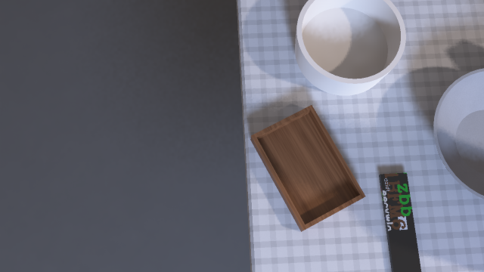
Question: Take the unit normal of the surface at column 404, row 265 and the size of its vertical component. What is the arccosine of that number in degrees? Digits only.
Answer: 0

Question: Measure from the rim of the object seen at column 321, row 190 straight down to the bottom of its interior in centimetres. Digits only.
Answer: 0.8

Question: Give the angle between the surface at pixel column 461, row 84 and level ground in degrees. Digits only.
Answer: 56

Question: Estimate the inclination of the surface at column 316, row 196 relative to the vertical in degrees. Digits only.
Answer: 90

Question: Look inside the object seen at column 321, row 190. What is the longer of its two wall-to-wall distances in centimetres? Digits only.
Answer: 6.3

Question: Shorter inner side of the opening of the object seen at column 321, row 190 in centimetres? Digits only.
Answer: 4.0

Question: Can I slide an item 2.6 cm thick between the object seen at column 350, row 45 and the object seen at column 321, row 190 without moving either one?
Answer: no

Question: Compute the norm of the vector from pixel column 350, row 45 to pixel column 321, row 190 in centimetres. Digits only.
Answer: 10.3

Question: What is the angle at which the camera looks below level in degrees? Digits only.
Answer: 75

